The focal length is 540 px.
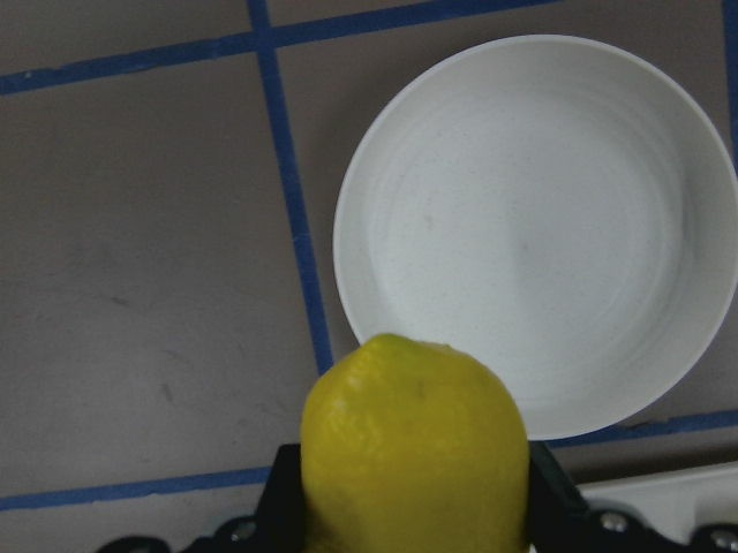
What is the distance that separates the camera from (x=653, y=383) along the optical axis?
0.916 feet

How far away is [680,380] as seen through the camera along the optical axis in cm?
29.8

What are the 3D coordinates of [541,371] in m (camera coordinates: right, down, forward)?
(0.094, 0.052, 0.296)

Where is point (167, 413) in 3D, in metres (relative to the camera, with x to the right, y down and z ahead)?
(-0.119, 0.080, 0.312)

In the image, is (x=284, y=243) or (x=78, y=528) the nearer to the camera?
(x=284, y=243)

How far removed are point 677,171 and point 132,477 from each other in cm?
34.8

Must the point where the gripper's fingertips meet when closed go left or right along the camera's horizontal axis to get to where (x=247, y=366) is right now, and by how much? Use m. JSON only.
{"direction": "left", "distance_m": 0.083}

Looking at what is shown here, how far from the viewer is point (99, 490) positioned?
32.2 centimetres

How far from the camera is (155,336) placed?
12.00 inches

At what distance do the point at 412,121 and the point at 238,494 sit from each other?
0.775 feet

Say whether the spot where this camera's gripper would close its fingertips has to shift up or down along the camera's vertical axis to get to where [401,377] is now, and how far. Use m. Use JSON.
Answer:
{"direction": "up", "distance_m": 0.033}

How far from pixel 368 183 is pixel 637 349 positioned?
0.168 metres

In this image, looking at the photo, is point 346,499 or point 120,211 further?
point 120,211

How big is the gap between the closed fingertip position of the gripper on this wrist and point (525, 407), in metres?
0.154

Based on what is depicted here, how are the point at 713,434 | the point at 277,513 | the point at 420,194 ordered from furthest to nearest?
1. the point at 713,434
2. the point at 420,194
3. the point at 277,513

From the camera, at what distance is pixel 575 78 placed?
26.2 cm

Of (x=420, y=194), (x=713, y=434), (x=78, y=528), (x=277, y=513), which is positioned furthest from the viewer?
(x=78, y=528)

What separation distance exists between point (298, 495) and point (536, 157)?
0.211m

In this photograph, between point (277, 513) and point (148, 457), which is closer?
point (277, 513)

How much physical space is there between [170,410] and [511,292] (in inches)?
8.12

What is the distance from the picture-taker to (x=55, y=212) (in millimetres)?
294

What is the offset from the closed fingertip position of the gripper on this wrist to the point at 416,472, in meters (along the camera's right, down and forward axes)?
(-0.001, -0.013, -0.039)

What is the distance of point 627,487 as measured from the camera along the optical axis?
303 mm

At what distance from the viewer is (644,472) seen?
30.8 centimetres

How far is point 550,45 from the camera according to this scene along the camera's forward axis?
0.250m

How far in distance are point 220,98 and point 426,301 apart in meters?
0.153

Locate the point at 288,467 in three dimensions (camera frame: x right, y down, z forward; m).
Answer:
(-0.022, 0.050, 0.141)
